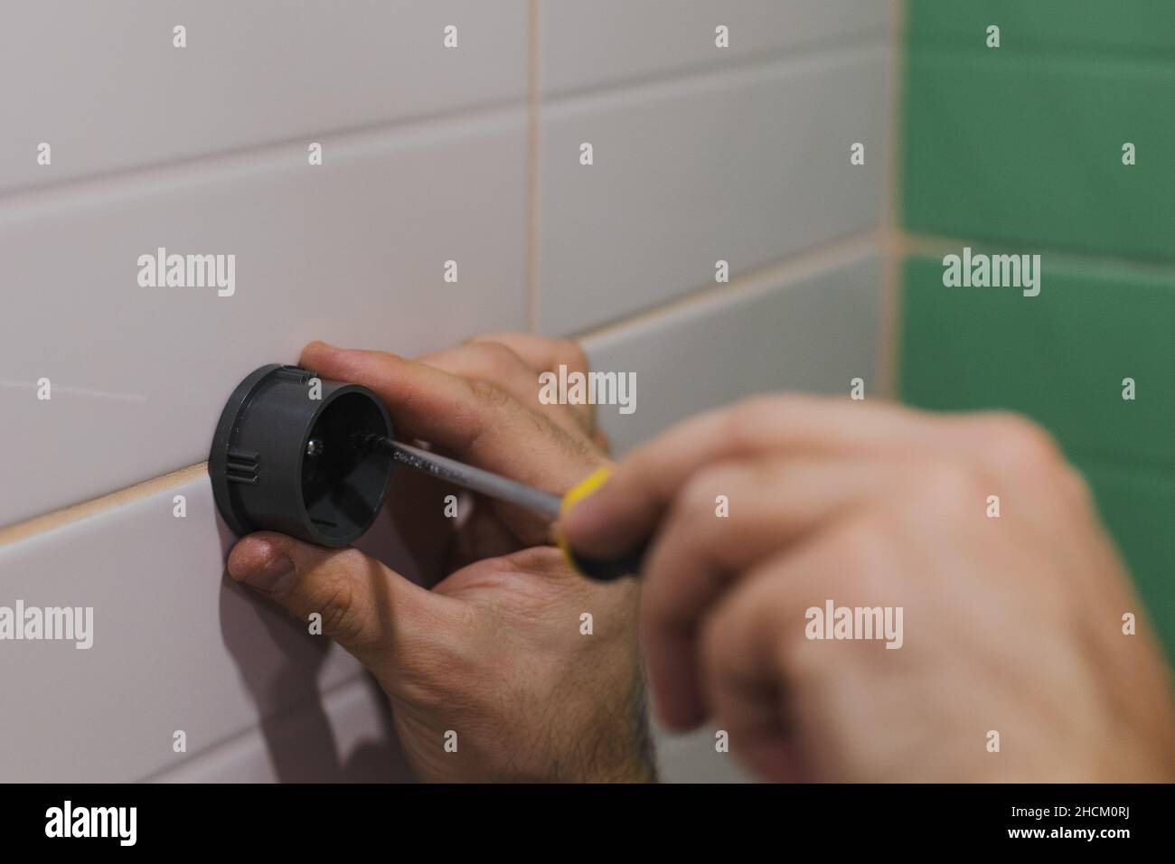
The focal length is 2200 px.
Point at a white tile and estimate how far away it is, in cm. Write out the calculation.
Pixel: (704, 181)
Edges: (540, 247), (885, 106)
Apparent size = √((885 - 540)² + (247 - 106)²) = 373 px
Physical size ≈ 14.3 cm
Depth = focal length · physical size / apparent size = 2200 · 14.3 / 373 = 84.3 cm
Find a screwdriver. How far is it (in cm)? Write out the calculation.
Pixel: (512, 496)
Edges: (360, 433), (642, 559)
Apparent size = √((642 - 360)² + (559 - 433)²) = 309 px
Physical size ≈ 8.6 cm
Depth = focal length · physical size / apparent size = 2200 · 8.6 / 309 = 61.2 cm
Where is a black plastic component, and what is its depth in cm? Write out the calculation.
Pixel: (300, 457)
Edges: (222, 413), (382, 504)
Apparent size = √((382 - 222)² + (504 - 413)²) = 184 px
Physical size ≈ 5.5 cm
Depth = focal length · physical size / apparent size = 2200 · 5.5 / 184 = 65.8 cm
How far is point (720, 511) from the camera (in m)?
0.51
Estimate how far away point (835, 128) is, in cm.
92.8
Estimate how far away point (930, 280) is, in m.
0.98
